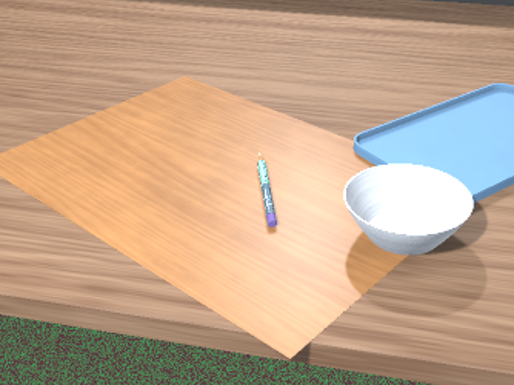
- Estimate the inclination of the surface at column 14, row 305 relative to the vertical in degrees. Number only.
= 0
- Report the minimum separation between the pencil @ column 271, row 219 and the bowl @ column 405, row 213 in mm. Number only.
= 77
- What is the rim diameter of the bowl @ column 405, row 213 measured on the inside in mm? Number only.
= 124
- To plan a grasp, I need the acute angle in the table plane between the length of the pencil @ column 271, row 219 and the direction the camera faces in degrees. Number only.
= 4
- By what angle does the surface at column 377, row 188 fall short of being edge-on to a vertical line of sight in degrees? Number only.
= 32
